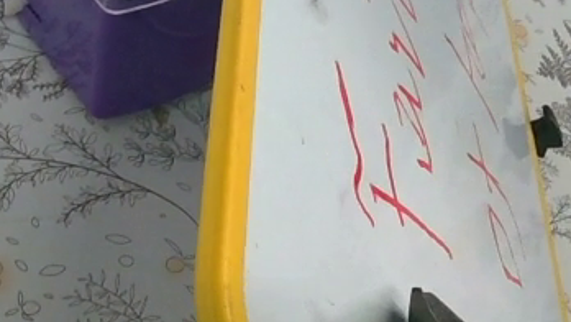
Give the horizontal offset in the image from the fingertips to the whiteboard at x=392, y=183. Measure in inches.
0.6 in to the right.
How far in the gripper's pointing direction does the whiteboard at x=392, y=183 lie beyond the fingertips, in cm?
It's 3.7 cm.
